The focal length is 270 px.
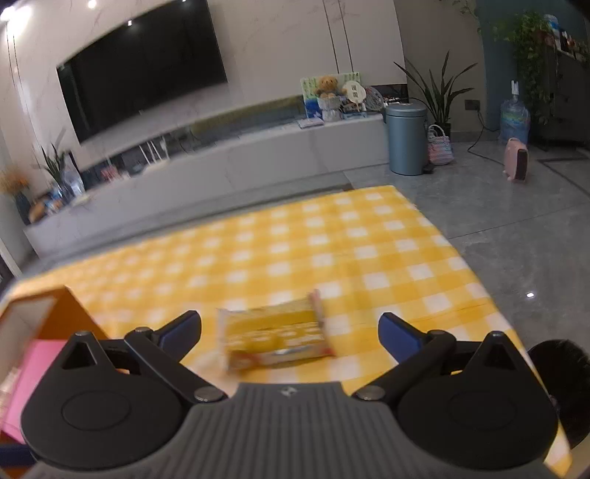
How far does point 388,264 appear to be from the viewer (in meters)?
0.337

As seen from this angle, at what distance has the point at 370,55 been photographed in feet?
4.520

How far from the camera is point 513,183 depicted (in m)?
1.145

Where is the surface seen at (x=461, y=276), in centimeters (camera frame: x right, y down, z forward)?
(20.7, 3.5, 29.0)

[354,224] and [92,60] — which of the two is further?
[92,60]

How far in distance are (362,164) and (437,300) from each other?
1.437 m

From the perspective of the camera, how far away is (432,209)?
110.3 cm

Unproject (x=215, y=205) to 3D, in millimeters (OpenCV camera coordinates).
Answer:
(-447, -244, 1546)

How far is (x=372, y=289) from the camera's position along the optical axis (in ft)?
1.012

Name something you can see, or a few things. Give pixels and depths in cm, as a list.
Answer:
- packet (276, 338): 25.5 cm

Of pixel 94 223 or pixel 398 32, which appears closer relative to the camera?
pixel 398 32

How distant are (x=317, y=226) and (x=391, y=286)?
0.568ft

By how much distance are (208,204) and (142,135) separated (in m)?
0.729

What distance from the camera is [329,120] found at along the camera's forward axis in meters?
1.502

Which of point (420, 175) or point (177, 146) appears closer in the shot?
point (420, 175)

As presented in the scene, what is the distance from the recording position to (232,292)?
35.5cm

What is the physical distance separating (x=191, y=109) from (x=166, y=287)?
1.537 m

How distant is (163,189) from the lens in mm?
1559
